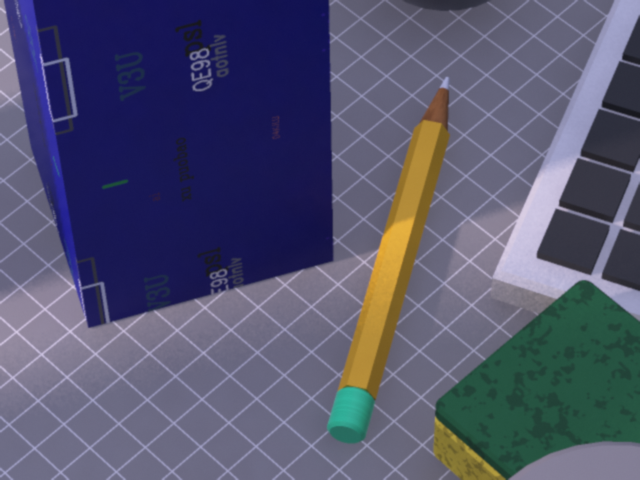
I'd like the distance from the camera to the spot at pixel x=39, y=436.
Answer: approx. 66.7 centimeters
What distance is the pencil near x=391, y=274 from the camera at?
Answer: approx. 68.4 centimeters
Estimate the distance that separates the spot at pixel x=152, y=18 and the pencil near x=391, y=274.
Answer: approx. 12.9 centimeters
Is the spot at pixel x=441, y=359 at less than 54 centimeters from the camera?
Answer: no
